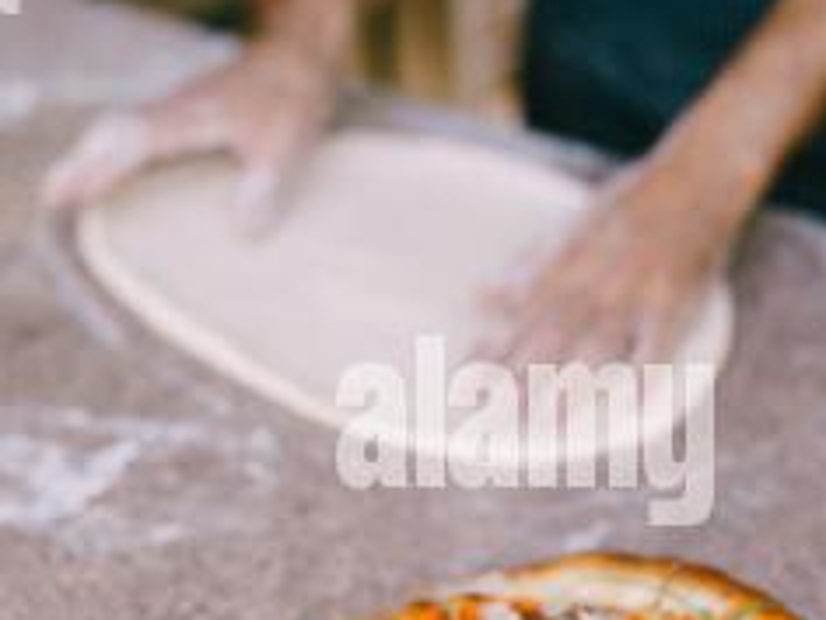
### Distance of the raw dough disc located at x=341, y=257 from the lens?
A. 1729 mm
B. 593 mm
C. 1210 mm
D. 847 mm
A.

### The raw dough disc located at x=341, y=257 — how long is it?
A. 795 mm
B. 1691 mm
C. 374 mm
C.

